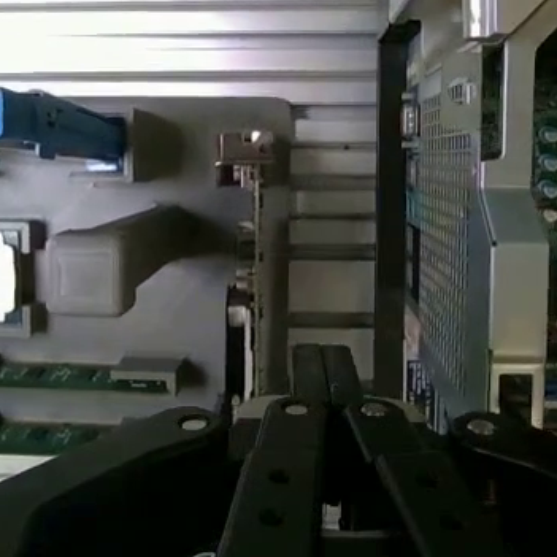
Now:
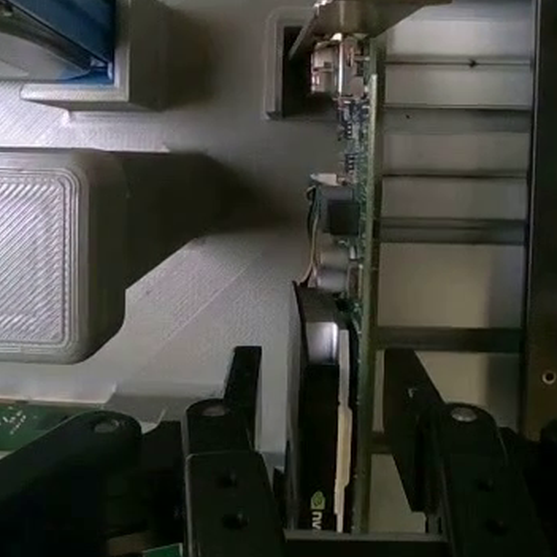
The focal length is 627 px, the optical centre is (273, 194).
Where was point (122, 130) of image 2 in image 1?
[127, 194]
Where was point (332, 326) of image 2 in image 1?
[242, 308]
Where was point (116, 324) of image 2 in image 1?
[131, 304]
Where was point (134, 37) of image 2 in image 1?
[134, 145]
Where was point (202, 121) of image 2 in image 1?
[177, 186]
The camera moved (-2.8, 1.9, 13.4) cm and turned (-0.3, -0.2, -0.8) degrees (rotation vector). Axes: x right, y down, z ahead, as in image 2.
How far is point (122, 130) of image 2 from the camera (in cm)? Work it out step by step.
Same point in image 1: (127, 194)
Lens distortion: small
Corrected for the turn = (127, 194) rotated by (0.3, 0.2, 0.8) degrees = (129, 189)
Parallax in y = 189 - 130 = 59 px
Pixels from centre = 189 - 194 = -5 px
Depth = (focal length * move down - pixels from centre * move ahead) / parallax = (627 * 1.9 - (-5) * 13.4) / 59 = (1191.3 - (-67)) / 59 = 1258.3 / 59 = 21.3 cm
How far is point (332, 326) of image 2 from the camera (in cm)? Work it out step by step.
Same point in image 1: (242, 308)
Lens distortion: small
Corrected for the turn = (242, 308) rotated by (0.3, 0.2, 0.8) degrees = (243, 304)
Parallax in x = 243 - 332 = -89 px
Pixels from centre = 243 - 273 = -30 px
Depth = (focal length * move right - pixels from centre * move ahead) / parallax = (627 * (-2.8) - (-30) * 13.4) / (-89) = (-1755.6 - (-402)) / (-89) = -1353.6 / (-89) = 15.2 cm
